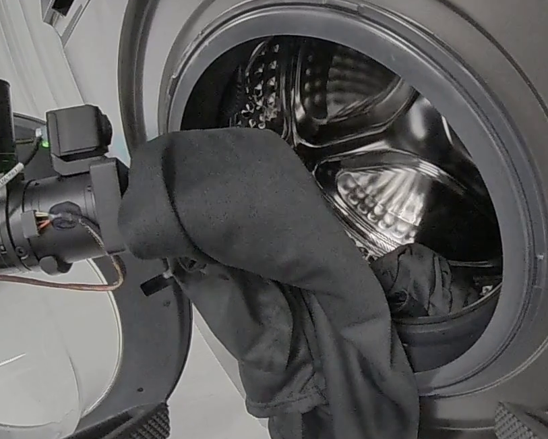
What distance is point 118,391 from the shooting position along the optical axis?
395mm

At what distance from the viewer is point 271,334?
24.9cm

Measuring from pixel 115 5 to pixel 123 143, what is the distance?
0.502 ft

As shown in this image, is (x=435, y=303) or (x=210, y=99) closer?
(x=210, y=99)

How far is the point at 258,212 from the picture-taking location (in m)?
0.201

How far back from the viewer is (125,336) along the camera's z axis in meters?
0.386

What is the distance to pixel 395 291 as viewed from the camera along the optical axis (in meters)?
0.348

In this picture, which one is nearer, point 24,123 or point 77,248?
point 77,248

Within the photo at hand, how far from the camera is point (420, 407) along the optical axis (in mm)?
271

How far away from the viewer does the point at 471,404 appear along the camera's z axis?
225 millimetres

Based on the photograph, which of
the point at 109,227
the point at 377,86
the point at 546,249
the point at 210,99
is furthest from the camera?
the point at 377,86

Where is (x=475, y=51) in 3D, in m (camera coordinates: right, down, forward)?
(0.085, -0.075, 0.128)

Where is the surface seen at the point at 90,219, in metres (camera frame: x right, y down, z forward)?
(-0.110, -0.001, 0.201)

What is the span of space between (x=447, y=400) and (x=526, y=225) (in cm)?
17.9

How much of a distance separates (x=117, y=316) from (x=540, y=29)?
17.16 inches

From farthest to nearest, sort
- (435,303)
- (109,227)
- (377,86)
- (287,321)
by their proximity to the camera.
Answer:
(377,86) > (435,303) > (287,321) > (109,227)

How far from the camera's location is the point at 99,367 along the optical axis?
349 millimetres

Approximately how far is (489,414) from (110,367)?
395mm

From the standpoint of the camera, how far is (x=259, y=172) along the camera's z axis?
0.677 feet

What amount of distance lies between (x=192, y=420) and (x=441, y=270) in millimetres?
663

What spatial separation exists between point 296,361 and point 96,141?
0.682 ft

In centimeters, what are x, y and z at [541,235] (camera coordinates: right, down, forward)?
(12.8, 0.7, 13.8)

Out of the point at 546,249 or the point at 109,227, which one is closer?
the point at 546,249
